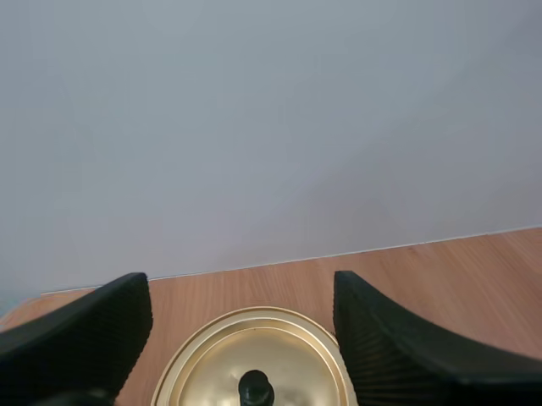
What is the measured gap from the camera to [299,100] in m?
0.31

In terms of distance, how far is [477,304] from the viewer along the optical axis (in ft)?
1.25

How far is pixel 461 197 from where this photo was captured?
41.5 centimetres

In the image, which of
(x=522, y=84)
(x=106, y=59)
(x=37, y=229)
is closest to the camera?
(x=106, y=59)

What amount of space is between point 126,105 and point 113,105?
0.01 metres

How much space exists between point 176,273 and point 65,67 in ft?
0.93

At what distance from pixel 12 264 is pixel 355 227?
44.2cm

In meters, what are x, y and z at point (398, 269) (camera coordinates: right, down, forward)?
(0.160, 0.089, 0.433)

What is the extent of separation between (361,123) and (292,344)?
0.738ft

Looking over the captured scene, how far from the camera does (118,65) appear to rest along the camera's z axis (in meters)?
0.28

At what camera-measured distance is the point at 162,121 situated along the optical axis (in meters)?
0.31

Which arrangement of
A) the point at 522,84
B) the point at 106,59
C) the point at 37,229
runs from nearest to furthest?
the point at 106,59 → the point at 522,84 → the point at 37,229

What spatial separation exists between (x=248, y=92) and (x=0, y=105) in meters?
0.22

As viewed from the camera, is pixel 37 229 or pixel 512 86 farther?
pixel 37 229

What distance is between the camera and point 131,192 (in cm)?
36.2

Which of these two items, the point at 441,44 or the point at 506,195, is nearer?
the point at 441,44

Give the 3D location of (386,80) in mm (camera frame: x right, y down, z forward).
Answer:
(103, -115, 308)

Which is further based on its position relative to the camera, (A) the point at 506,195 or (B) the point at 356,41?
(A) the point at 506,195

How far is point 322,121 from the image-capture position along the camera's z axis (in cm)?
32.9

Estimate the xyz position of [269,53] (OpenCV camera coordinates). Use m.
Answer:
(-0.006, -0.128, 0.283)

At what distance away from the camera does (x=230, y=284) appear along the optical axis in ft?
1.44

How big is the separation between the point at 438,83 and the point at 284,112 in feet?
0.49

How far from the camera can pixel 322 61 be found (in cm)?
29.2
